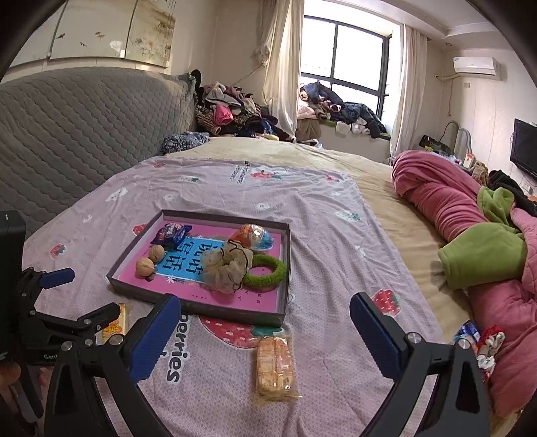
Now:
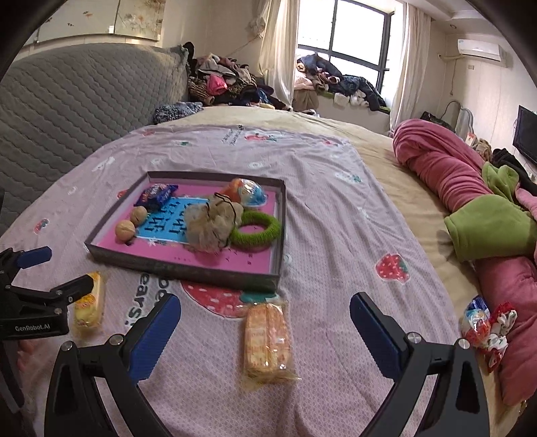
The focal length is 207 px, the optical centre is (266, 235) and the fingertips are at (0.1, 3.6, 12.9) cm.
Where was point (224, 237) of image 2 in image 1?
[238, 280]
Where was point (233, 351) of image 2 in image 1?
[246, 375]
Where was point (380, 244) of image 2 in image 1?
[374, 281]
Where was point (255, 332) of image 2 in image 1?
[265, 360]
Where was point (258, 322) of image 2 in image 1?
[267, 352]
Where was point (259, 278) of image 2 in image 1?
[268, 315]
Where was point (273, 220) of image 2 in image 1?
[278, 263]
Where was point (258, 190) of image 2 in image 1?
[265, 235]
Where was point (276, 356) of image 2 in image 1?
[282, 378]
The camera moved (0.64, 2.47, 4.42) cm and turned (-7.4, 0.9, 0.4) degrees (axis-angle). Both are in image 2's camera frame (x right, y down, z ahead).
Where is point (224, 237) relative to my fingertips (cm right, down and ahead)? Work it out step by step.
In image 1: (238, 280)
Lens distortion: too large to triangulate
Estimated depth: about 24.0 cm
Right of the camera = (x - centre x) * depth / focal length = (224 - 266) * 24.0 / 207 = -4.9 cm
Down from the camera = (y - centre y) * depth / focal length = (237 - 235) * 24.0 / 207 = 0.2 cm
Offset = (right, down, depth) - fingertips = (-4.9, 0.2, 24.0) - (0.1, 3.6, 12.9) = (-5.0, -3.4, 11.1) cm
Is that point where the fingertips would close? no
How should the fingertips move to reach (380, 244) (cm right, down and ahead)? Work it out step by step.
In image 1: (374, 281)
Lens distortion: too large to triangulate
Estimated depth: about 31.4 cm
Right of the camera: about 19.3 cm
Down from the camera: about 1.6 cm
Offset = (right, down, depth) - fingertips = (19.3, 1.6, 31.4) - (0.1, 3.6, 12.9) = (19.2, -2.0, 18.5) cm
Is that point where the fingertips would close? no
